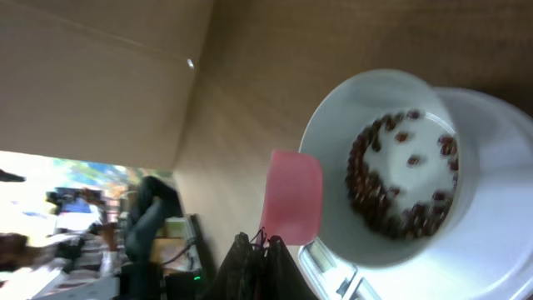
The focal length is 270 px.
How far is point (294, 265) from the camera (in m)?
0.071
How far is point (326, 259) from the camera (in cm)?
27.0
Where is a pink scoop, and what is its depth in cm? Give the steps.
Pixel: (291, 216)
Edges: (265, 194), (322, 203)
Span in the image = √((322 - 265)² + (203 - 194)²) = 58 px
Real span ≈ 2.4 cm
Depth = focal length × real span / span in the image = 270 × 2.4 / 58 = 11.2 cm
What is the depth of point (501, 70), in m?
0.183
